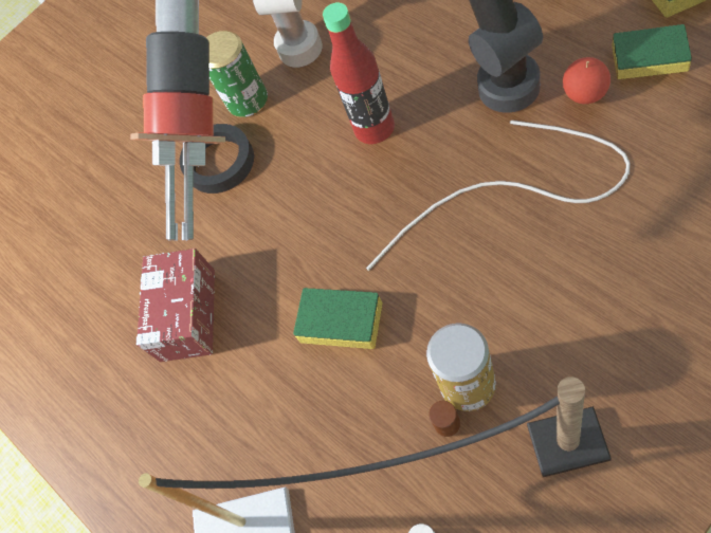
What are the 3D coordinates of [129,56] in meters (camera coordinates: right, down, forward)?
(-0.371, -0.345, 1.318)

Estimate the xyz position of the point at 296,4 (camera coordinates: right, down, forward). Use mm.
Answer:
(-83, -370, 1127)

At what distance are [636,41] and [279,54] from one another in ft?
1.698

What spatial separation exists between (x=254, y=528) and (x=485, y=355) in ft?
1.103

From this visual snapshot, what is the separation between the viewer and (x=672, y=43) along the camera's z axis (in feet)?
3.490

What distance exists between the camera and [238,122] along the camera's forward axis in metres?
1.206

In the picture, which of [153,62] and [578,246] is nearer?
[153,62]

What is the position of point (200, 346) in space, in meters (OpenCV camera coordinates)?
(-0.196, 0.101, 1.014)

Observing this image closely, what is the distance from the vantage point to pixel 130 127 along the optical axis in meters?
1.249

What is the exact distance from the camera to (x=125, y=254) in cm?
114.5

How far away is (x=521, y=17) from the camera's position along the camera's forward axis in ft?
3.290

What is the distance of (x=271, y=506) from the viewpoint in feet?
3.029

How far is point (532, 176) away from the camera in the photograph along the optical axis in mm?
1054

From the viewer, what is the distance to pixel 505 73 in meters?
1.055

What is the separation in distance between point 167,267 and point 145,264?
0.106 ft

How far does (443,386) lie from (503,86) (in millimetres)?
445

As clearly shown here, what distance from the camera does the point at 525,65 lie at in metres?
1.063

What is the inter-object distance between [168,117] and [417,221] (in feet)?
1.324

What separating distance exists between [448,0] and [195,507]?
2.725 ft
